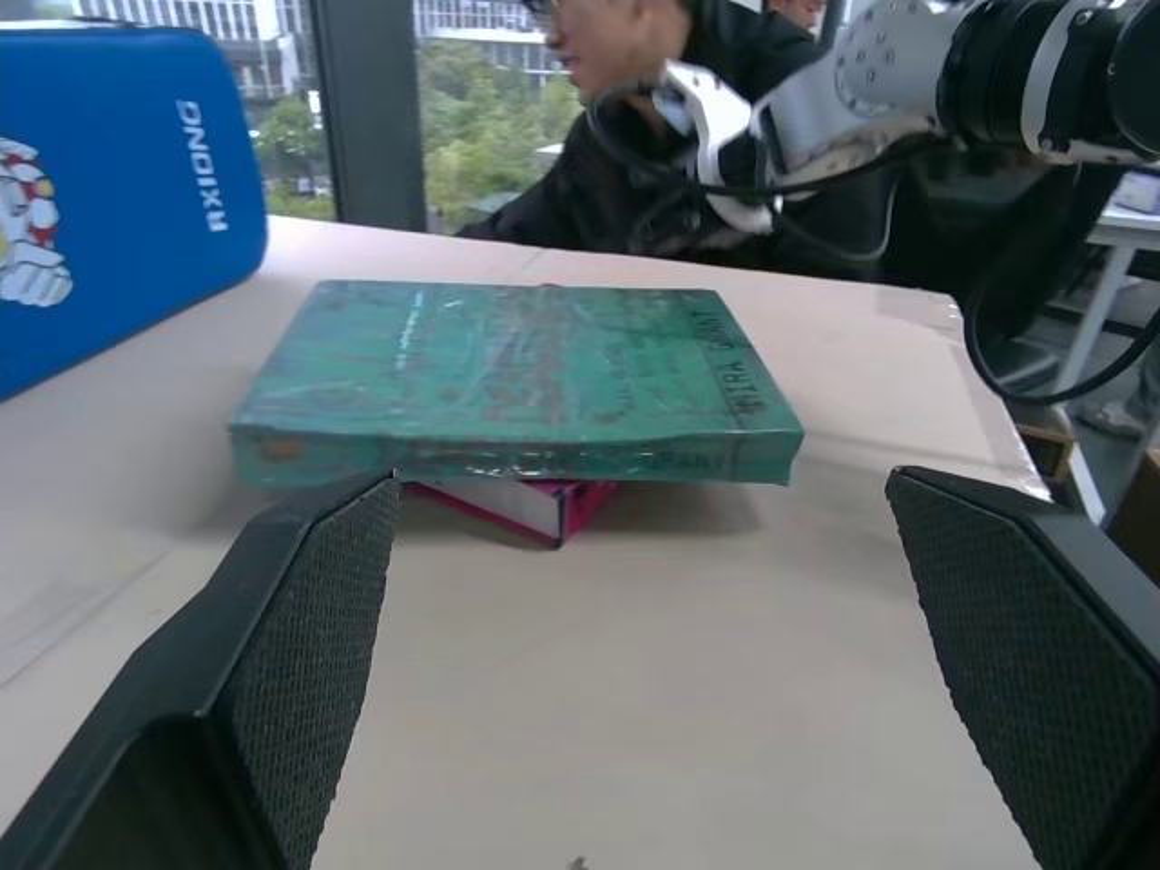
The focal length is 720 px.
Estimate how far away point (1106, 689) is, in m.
0.061
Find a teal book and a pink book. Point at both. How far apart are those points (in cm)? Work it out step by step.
Teal book: at (432, 381), depth ≈ 31.8 cm
Pink book: at (546, 512), depth ≈ 29.8 cm
Difference in the image plane ≈ 7.7 cm
Depth difference = 31.8 - 29.8 = 2.0 cm
Total distance = √(difference in the image plane² + depth difference²) = √(7.7² + 2.0²) = 8.0 cm
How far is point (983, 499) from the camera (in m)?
0.081
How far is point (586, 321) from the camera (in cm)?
38.1
